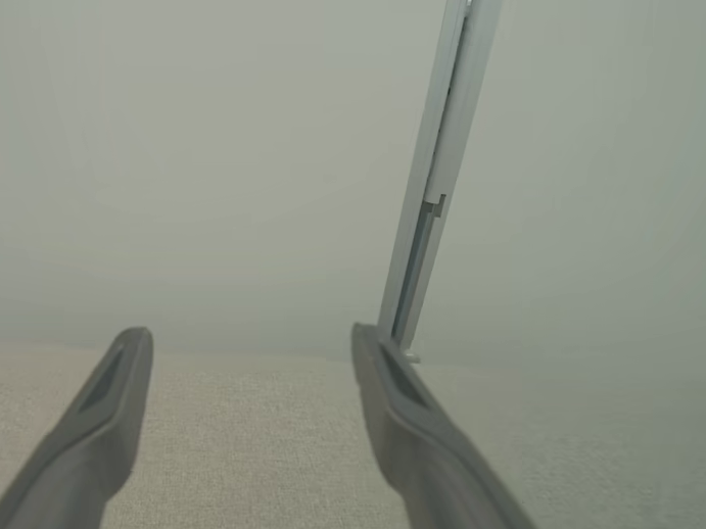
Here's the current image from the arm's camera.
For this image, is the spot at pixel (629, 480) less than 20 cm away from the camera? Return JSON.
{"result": false}
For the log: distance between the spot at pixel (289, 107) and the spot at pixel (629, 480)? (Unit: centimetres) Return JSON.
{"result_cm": 53.7}
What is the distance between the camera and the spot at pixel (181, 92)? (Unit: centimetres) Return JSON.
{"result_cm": 61.3}
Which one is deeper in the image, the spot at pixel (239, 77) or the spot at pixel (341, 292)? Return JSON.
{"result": "spot at pixel (341, 292)"}
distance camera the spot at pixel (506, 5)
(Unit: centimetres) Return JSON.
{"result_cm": 71.3}
